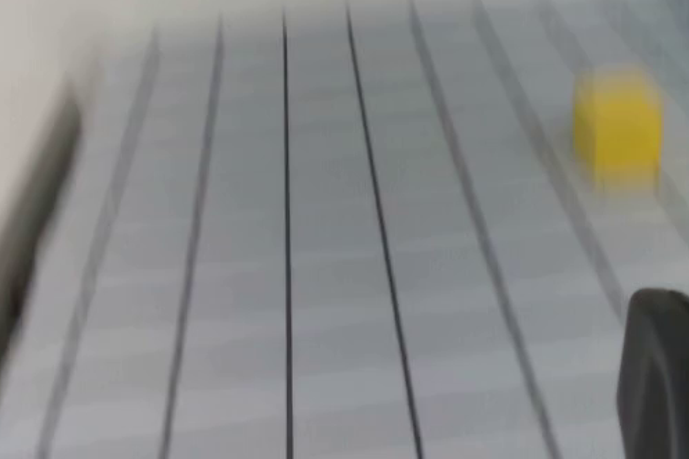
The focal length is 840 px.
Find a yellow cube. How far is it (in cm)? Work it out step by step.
Pixel: (617, 122)
Opposite edges: (573, 129), (663, 129)
Span in pixels = 663 - 573 = 90 px
Actual span: about 4.7 cm
Distance = focal length * actual span / span in pixels = 840 * 4.7 / 90 = 43.9 cm
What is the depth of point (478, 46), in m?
0.61
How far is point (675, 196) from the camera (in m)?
0.44
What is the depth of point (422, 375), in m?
0.35
